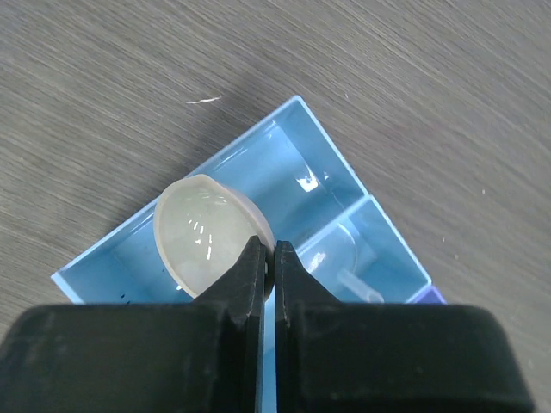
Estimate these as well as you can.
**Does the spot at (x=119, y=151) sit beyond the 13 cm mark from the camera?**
yes

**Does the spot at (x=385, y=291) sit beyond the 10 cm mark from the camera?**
yes

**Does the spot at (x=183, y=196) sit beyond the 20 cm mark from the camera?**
no

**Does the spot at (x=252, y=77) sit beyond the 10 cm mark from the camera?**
yes

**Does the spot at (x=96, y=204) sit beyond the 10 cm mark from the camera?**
yes

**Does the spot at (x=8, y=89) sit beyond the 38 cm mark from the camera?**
no

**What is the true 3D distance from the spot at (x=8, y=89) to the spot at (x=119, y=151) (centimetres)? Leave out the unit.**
8.1

